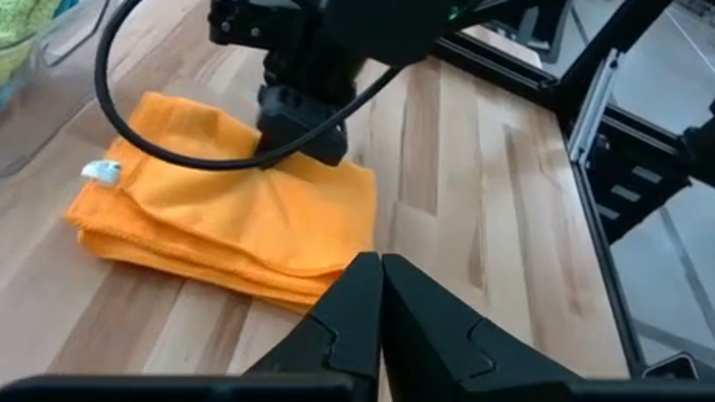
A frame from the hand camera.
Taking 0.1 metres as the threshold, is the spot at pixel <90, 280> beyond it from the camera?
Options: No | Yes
Yes
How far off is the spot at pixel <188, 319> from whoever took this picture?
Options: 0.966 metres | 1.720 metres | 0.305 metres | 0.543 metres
0.305 metres
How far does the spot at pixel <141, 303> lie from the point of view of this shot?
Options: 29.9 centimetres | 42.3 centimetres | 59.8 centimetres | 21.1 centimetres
29.9 centimetres
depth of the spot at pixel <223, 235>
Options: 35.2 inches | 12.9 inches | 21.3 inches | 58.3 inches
12.9 inches
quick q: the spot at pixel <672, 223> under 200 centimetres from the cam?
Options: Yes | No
No
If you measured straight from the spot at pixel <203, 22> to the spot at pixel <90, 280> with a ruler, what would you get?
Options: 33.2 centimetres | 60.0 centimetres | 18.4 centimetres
33.2 centimetres
